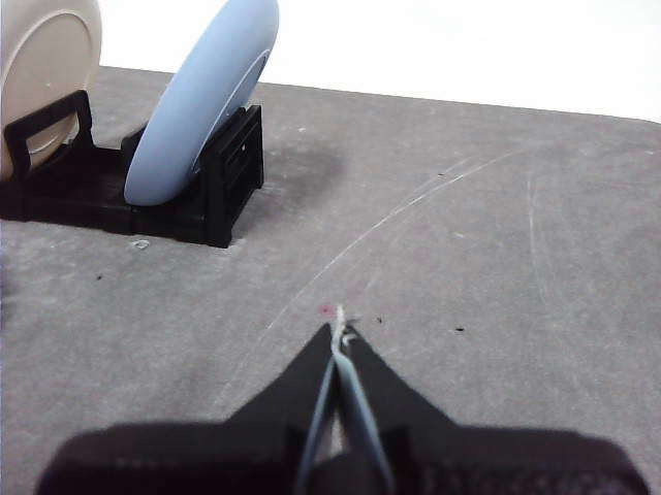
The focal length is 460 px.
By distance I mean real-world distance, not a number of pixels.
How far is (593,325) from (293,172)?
0.31 metres

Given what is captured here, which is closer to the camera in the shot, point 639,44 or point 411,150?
point 411,150

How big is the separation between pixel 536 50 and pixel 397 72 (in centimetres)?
19.8

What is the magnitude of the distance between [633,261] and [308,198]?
0.28 m

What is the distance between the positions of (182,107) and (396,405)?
24.4cm

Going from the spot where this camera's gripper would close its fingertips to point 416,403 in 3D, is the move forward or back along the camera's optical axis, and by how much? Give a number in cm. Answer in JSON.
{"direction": "back", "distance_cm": 4.7}

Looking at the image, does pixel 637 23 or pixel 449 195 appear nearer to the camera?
pixel 449 195

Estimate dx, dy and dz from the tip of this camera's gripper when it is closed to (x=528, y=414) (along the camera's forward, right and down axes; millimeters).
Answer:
(121, 103, 66)

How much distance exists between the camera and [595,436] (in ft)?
0.81

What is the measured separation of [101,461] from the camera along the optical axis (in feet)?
0.17

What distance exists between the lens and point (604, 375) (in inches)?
11.08

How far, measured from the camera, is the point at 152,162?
29.7cm

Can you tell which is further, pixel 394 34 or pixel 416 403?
pixel 394 34

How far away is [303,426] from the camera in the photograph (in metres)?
0.08

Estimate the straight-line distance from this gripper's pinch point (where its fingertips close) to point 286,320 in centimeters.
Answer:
17.5

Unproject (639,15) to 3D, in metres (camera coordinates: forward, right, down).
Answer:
(0.630, 0.409, -0.314)

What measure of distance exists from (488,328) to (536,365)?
0.122ft

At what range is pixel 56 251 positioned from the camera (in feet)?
1.14

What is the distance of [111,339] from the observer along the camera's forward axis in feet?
0.92

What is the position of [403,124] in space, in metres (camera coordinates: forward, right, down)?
(0.628, 0.087, -0.165)

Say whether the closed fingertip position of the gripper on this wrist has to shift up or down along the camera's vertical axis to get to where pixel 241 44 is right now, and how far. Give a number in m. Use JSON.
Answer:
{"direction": "up", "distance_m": 0.149}

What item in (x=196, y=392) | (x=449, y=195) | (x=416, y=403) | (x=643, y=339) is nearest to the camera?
(x=416, y=403)

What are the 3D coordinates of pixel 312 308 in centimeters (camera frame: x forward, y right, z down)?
(31.4, -1.8, 4.3)

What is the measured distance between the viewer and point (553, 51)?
2.180 ft

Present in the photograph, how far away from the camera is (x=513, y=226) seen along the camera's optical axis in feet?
1.38

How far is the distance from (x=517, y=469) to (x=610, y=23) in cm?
75.9

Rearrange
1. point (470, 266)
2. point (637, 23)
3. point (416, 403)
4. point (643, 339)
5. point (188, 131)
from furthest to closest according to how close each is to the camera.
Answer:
point (637, 23) > point (470, 266) > point (643, 339) > point (188, 131) > point (416, 403)
